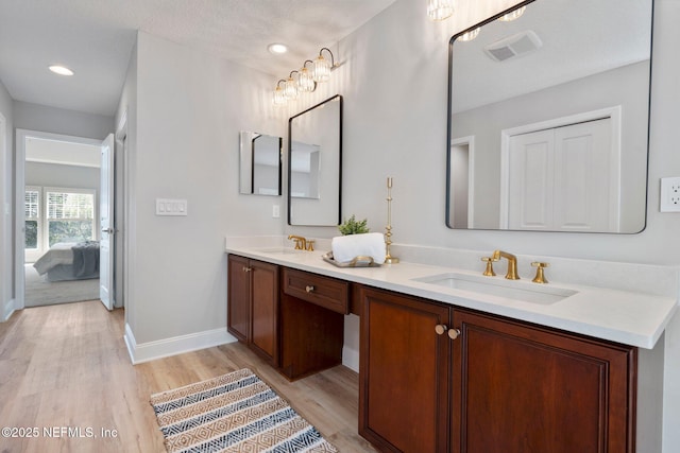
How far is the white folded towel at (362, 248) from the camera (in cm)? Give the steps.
Edge pixels: (331, 248), (386, 248)
Actual size ≈ 28.1 cm
Apparent size = 386 − 331 = 55 px
Focal length ≈ 330 px
Depth = focal length × actual size / apparent size = 330 × 28.1 / 55 = 168.6 cm
